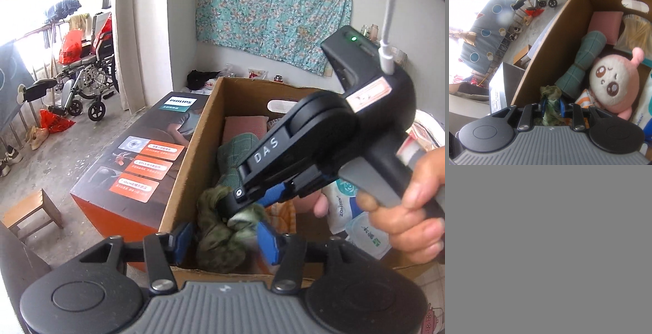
farther from viewpoint pixel (550, 101) vs pixel (527, 29) ... pixel (527, 29)
range to pixel (516, 56) ... 1.19 m
estimated depth of pixel (533, 5) ... 1.31 m
pixel (474, 54) range from camera ... 1.51 m
farther of pixel (474, 107) and pixel (512, 27) ... pixel (512, 27)
